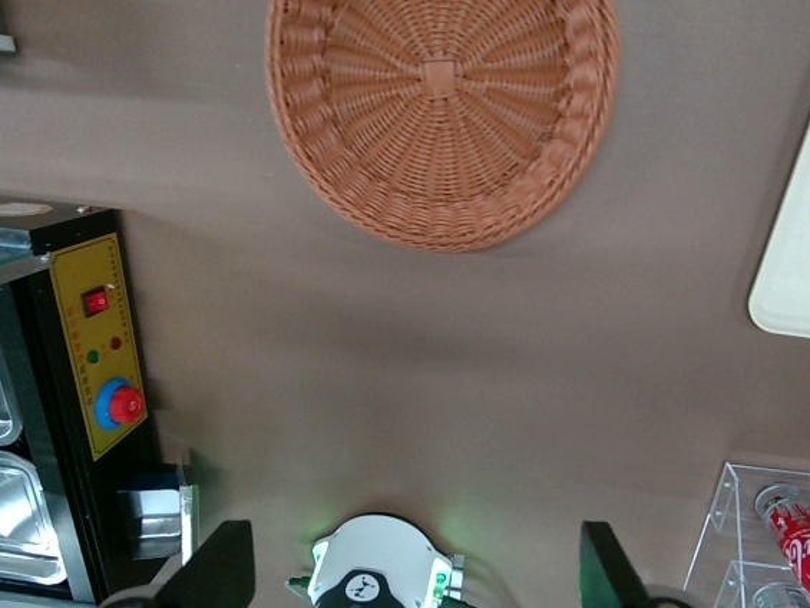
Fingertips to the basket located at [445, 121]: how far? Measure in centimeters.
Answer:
44.6
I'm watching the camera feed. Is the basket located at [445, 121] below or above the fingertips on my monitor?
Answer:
above
